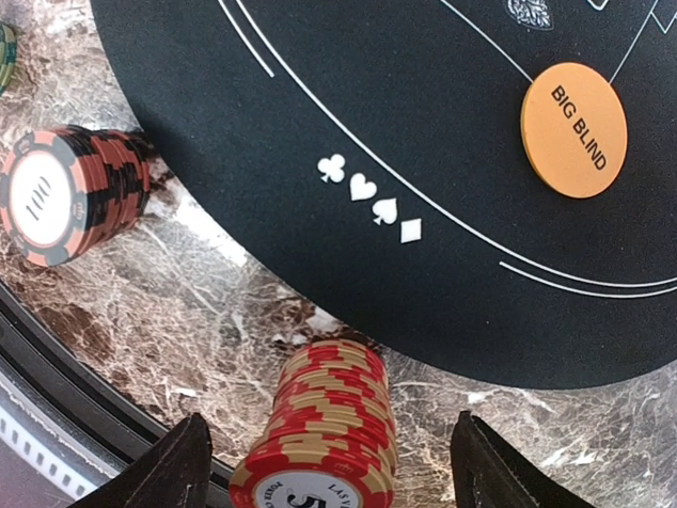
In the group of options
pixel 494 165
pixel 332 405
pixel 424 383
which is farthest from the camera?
pixel 424 383

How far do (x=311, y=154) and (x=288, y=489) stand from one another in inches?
3.73

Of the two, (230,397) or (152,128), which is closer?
(152,128)

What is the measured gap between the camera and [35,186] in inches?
3.03

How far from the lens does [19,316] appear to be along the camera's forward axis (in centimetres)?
12.8

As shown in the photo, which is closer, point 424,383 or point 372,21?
point 372,21

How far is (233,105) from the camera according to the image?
10.7 centimetres

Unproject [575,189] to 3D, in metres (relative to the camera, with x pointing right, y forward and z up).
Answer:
(0.084, 0.110, 0.023)

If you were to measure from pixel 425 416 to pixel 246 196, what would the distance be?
0.369 feet

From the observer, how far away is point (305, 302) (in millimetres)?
126

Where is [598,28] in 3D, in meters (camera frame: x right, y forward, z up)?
(0.101, 0.098, 0.087)

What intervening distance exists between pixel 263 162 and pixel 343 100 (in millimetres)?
32

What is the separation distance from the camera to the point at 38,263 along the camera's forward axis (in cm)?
8.3

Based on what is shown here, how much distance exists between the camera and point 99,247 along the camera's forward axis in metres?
0.120

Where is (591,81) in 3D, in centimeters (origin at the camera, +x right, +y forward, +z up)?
(9.1, 10.0, 6.2)

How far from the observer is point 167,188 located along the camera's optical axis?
0.115 meters

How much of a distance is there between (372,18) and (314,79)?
28 millimetres

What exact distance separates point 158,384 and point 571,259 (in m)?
0.175

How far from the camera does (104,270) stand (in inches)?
4.82

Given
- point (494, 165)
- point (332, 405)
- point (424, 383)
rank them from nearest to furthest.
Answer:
point (332, 405), point (494, 165), point (424, 383)

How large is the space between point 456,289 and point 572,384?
0.270ft

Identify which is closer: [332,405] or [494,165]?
[332,405]

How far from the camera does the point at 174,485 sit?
0.231ft
